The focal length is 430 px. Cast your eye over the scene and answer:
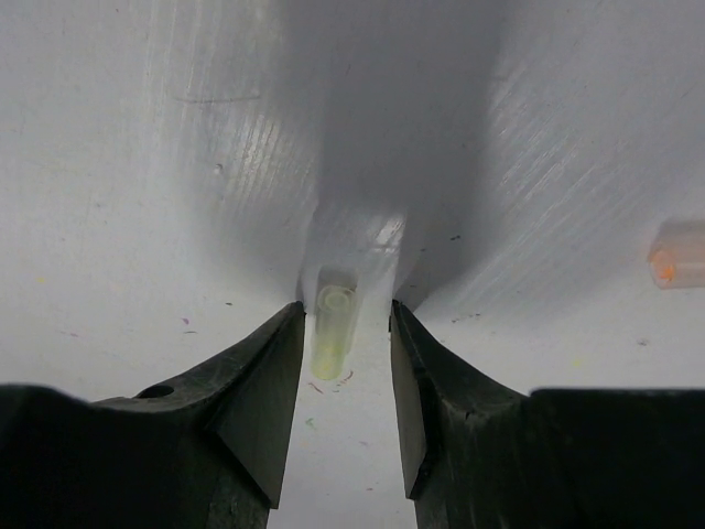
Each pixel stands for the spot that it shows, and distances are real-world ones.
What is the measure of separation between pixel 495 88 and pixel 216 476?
94mm

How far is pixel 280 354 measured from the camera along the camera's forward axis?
11.0 cm

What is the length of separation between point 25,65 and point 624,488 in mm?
140

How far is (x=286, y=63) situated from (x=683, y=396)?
0.311ft

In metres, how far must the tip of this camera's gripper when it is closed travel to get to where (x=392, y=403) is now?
0.06

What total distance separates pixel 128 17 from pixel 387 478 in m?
0.24

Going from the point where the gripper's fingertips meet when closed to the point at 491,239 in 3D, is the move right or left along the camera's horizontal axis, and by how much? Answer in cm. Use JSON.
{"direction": "right", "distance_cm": 4.3}

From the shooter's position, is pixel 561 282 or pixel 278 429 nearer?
pixel 278 429

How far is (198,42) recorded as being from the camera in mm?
96

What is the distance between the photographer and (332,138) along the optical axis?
0.357 feet

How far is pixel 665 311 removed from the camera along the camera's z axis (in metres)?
0.14

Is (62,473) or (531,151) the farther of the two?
(531,151)

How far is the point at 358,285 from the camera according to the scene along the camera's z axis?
14.2cm

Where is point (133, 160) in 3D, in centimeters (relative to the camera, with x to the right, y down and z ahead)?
(-6.3, -2.8, 11.9)

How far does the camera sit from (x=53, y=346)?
0.608ft

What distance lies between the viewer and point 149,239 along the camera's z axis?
5.43 inches

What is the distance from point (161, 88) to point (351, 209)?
5.7 cm

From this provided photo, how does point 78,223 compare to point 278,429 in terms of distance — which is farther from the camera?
point 78,223

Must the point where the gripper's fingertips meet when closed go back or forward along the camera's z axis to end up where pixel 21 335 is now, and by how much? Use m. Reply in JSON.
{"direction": "forward", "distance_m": 0.033}

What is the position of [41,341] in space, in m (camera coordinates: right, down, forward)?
(-0.137, 0.034, 0.184)

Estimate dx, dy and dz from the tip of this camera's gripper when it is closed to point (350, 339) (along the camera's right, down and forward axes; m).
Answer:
(0.001, 0.011, 0.012)

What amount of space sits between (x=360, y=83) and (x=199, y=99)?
0.04 meters

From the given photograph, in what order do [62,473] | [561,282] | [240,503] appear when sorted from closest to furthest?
[62,473]
[240,503]
[561,282]

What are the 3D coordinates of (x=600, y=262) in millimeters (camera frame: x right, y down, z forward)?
(70, 0, 126)

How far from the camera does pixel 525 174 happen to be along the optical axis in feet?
0.36

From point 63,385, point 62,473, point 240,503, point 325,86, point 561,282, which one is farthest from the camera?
point 63,385

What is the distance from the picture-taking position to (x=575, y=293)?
5.32 inches
